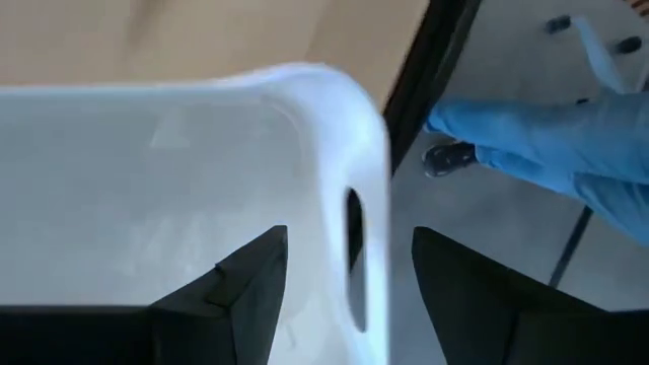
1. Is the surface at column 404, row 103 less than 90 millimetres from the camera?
no
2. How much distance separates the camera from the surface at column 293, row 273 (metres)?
About 0.184 metres.
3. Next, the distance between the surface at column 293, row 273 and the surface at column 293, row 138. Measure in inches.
Somewhere around 2.9 inches.
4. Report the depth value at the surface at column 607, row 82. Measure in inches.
I'd say 49.0 inches.
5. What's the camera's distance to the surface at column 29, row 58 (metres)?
Estimated at 0.134 metres.
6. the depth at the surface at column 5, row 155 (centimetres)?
Approximately 13.9 centimetres.
